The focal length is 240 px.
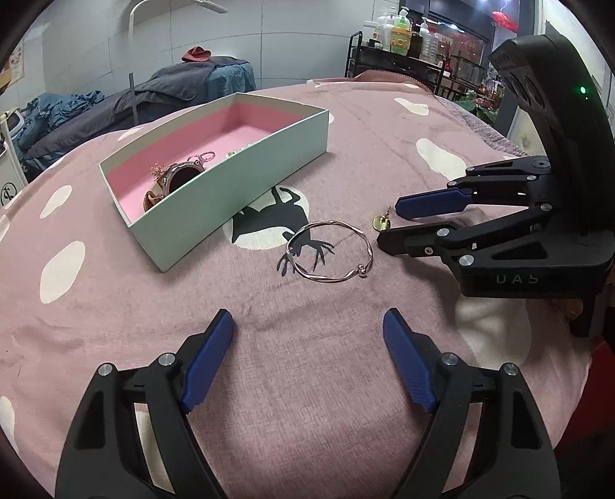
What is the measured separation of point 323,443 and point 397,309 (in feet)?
0.264

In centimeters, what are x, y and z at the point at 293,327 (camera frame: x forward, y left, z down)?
(11.9, 0.7, 4.2)

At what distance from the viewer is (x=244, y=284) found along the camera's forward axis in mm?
137

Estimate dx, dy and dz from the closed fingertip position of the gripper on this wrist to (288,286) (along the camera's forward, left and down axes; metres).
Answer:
(0.005, 0.010, -0.012)

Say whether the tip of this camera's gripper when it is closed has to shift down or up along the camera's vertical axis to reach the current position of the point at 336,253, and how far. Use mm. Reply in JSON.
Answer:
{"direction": "up", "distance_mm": 31}

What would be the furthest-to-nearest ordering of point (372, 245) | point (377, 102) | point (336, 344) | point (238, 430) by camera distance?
point (377, 102) → point (372, 245) → point (336, 344) → point (238, 430)

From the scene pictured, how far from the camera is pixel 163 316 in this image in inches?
4.64

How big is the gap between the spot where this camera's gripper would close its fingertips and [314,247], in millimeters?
43

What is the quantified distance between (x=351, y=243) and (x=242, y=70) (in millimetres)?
1056

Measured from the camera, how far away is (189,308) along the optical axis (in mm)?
124

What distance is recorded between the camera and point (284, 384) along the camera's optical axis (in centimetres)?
9.8

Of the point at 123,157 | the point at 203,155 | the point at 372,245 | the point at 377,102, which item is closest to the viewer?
the point at 372,245

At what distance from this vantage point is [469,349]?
0.311 feet

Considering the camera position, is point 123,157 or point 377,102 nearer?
point 123,157

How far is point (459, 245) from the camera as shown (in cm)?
9.5

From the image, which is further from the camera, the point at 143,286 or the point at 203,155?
the point at 203,155

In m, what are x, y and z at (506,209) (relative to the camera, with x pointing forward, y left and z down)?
(0.172, -0.200, -0.039)

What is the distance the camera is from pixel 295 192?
0.192 metres

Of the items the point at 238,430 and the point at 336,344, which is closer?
the point at 238,430

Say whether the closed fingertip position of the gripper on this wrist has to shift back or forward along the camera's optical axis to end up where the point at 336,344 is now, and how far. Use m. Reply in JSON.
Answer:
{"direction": "back", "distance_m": 0.019}

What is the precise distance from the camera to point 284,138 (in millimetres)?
175

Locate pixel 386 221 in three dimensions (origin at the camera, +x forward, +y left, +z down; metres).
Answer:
(0.165, -0.058, -0.019)

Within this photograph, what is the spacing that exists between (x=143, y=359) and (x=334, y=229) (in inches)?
5.84

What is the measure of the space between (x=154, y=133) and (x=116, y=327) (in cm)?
20.7

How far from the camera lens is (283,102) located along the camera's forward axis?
0.223m

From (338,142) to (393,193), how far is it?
101 mm

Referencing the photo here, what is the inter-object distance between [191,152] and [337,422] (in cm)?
29.3
